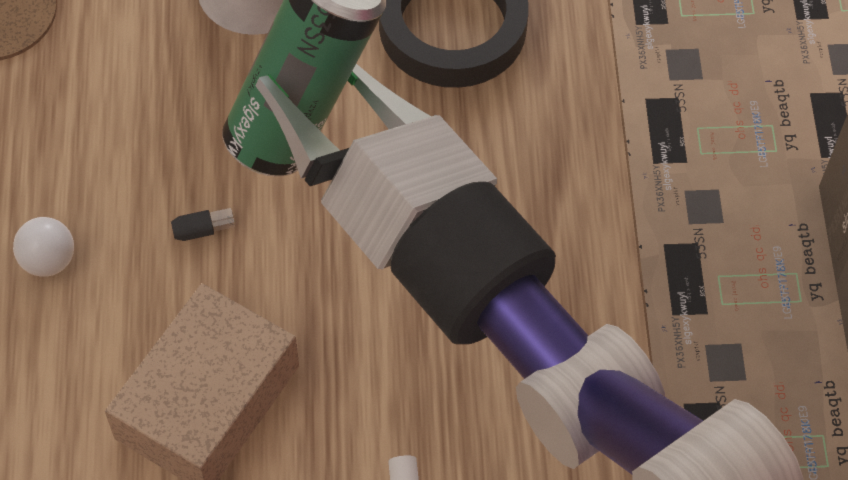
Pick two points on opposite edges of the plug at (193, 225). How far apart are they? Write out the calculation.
Actual span: about 4.0 cm
Opposite edges: (173, 230), (232, 217)
Apparent span = sqrt((232 - 173)^2 + (230 - 217)^2) = 60 px
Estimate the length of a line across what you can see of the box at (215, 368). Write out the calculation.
Actual span: about 11.4 cm
Opposite edges: (150, 460), (255, 313)
Apparent span = sqrt((255 - 150)^2 + (460 - 313)^2) = 181 px
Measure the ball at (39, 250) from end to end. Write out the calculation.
Actual span: about 3.9 cm
Opposite edges: (23, 268), (64, 226)
Apparent span = sqrt((64 - 23)^2 + (268 - 226)^2) = 59 px
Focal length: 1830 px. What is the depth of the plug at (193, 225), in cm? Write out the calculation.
Distance = focal length * actual span / apparent span = 1830 * 4.0 / 60 = 122.0 cm
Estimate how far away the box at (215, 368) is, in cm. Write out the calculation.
Distance = focal length * actual span / apparent span = 1830 * 11.4 / 181 = 115.3 cm
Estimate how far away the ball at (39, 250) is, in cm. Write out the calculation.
Distance = focal length * actual span / apparent span = 1830 * 3.9 / 59 = 121.0 cm
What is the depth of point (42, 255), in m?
1.200
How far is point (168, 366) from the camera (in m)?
1.148
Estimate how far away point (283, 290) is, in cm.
122.8
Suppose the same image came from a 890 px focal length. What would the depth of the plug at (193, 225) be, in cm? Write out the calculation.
Distance = focal length * actual span / apparent span = 890 * 4.0 / 60 = 59.3 cm
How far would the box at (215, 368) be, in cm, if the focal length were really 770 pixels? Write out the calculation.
Distance = focal length * actual span / apparent span = 770 * 11.4 / 181 = 48.5 cm
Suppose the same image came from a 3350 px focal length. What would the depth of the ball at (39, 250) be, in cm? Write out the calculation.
Distance = focal length * actual span / apparent span = 3350 * 3.9 / 59 = 221.4 cm
